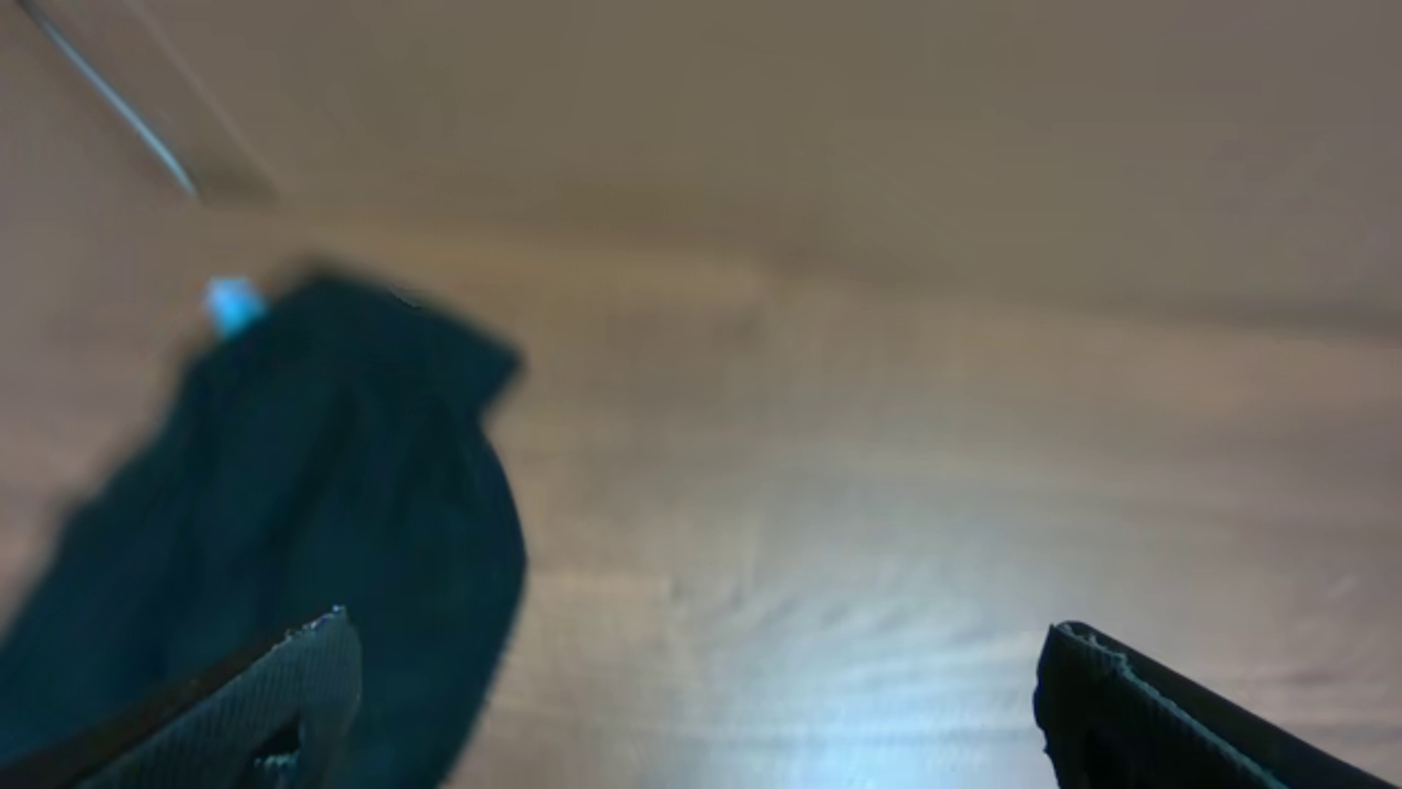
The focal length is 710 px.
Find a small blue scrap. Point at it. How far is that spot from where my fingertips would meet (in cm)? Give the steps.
Where the fingertips would meet: at (695, 648), depth ~ 9.5 cm
Small blue scrap: at (231, 303), depth ~ 49.0 cm
Forward = object depth - fingertip depth = 49.0 - 9.5 = 39.5 cm
Right of the fingertips ~ -32.7 cm
Down from the fingertips ~ -9.8 cm
Distance = sqrt(forward**2 + right**2 + down**2) = sqrt(39.5**2 + (-32.7)**2 + (-9.8)**2) = 52.2 cm
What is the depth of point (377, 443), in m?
0.425
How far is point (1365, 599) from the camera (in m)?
0.412
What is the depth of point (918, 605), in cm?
40.4
